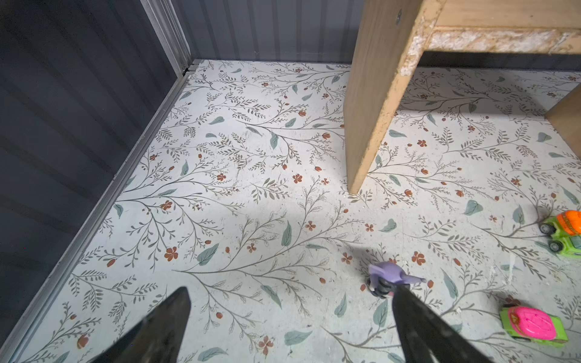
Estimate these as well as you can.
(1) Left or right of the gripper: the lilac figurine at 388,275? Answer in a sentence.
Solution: For alignment with the lilac figurine at 388,275, the direction of travel is right.
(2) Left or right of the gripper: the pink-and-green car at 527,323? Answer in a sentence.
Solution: For alignment with the pink-and-green car at 527,323, the direction of travel is right.
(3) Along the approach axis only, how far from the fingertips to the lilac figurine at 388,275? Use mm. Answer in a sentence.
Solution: The gripper's remaining advance to be level with the lilac figurine at 388,275 is 85 mm.
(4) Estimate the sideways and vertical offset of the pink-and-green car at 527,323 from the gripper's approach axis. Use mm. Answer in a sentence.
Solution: It's 239 mm right and 122 mm down in the gripper's frame.
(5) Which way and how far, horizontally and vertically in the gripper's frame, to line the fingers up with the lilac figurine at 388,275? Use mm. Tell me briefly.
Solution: Move the gripper 103 mm right and 88 mm down.
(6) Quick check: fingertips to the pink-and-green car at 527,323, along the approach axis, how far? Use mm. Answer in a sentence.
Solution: Along where the gripper points, the separation between its tips and the pink-and-green car at 527,323 is 58 mm.
